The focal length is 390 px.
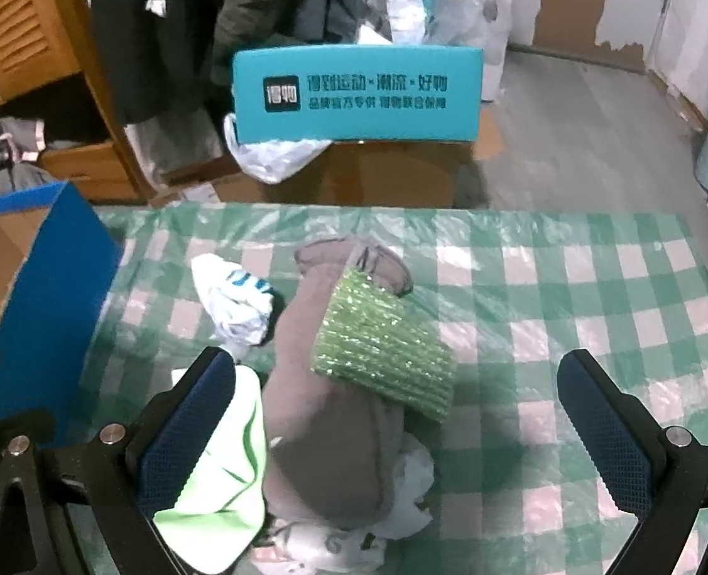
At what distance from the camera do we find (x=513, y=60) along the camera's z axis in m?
1.240

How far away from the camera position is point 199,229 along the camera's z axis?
0.366 metres

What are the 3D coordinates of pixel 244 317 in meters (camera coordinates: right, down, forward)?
(-0.084, 0.024, 0.287)

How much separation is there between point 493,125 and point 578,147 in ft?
1.676

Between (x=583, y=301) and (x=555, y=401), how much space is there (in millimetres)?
95

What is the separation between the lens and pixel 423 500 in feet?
0.798

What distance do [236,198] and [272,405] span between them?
0.597m

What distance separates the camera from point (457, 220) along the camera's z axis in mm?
338

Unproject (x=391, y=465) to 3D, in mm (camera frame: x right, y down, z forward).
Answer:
(20, 105, 210)

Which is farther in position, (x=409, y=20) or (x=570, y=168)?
(x=570, y=168)

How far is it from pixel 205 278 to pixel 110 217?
0.683ft

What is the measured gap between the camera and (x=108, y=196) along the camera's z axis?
2.968ft

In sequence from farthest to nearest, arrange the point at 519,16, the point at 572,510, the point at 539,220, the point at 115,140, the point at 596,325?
the point at 519,16 → the point at 115,140 → the point at 539,220 → the point at 596,325 → the point at 572,510

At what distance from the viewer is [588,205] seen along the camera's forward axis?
82.0 centimetres

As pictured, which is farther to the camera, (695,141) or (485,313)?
(695,141)

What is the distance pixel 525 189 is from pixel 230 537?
922mm

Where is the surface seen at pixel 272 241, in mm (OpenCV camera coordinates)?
(-77, -42, 357)

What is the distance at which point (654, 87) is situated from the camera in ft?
3.692

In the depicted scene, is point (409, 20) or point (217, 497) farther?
point (409, 20)

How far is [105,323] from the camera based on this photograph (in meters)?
0.322

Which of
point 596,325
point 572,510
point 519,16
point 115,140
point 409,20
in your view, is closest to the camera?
point 572,510

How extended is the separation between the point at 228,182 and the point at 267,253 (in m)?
0.450

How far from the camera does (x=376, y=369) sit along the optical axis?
23.4 cm
